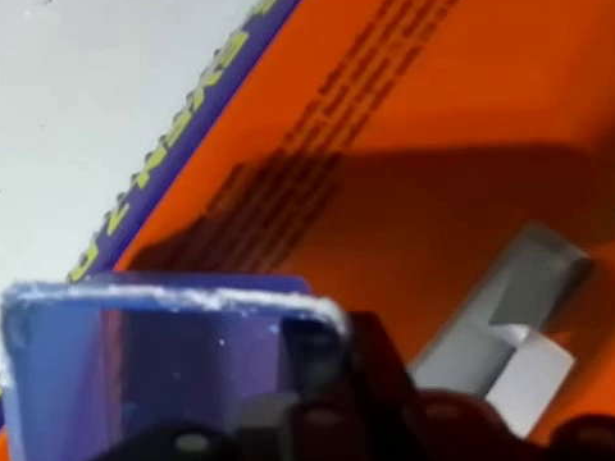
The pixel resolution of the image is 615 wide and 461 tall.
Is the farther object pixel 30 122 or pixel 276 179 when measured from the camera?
pixel 30 122

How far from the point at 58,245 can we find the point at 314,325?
34.5cm

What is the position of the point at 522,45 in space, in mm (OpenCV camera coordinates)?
(37, -33, 175)

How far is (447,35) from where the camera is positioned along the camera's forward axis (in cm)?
17.1

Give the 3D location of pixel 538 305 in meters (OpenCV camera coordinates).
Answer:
(0.044, 0.015, 0.190)

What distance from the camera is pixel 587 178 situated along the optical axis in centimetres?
18.6

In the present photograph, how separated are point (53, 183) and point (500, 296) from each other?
0.333 m

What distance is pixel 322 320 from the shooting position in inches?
6.33

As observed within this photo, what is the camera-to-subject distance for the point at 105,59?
46.3 cm

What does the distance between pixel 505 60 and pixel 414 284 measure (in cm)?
4.3

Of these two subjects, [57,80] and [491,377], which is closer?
[491,377]

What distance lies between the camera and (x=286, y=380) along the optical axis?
159mm

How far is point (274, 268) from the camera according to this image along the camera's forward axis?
173 mm

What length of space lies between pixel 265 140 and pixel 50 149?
327mm

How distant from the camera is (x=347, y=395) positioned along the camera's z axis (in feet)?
0.465

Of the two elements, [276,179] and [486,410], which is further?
[276,179]

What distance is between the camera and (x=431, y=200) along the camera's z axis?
0.585ft
